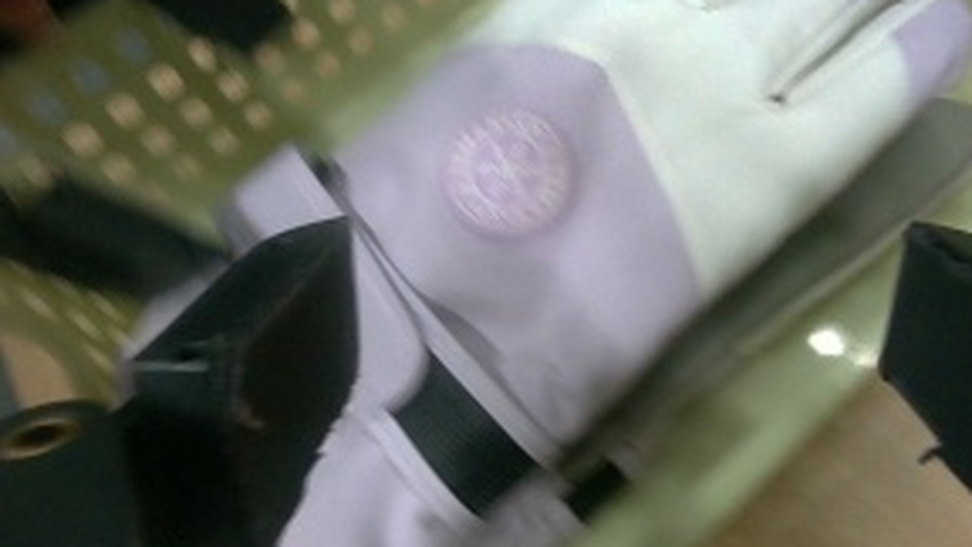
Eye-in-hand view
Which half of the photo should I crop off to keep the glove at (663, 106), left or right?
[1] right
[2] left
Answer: 2
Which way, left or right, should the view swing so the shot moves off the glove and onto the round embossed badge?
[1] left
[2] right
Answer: 1
